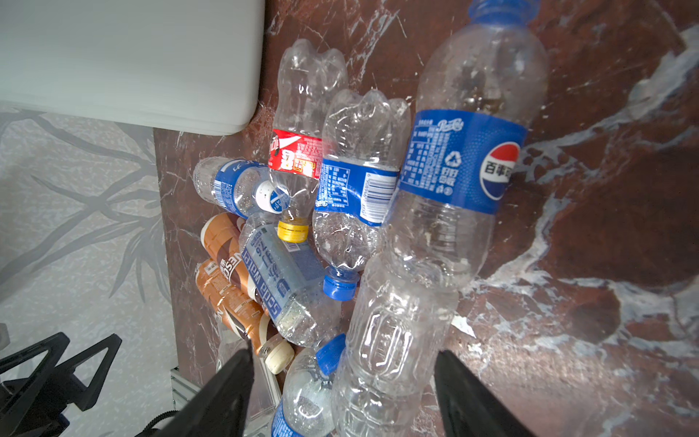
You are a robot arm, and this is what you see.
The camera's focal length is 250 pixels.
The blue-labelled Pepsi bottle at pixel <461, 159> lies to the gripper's right.
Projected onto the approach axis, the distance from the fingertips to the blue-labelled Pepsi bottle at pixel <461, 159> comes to 6cm.
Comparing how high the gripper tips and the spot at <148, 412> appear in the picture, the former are higher.
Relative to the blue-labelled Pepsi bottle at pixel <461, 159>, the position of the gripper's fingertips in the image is lower.
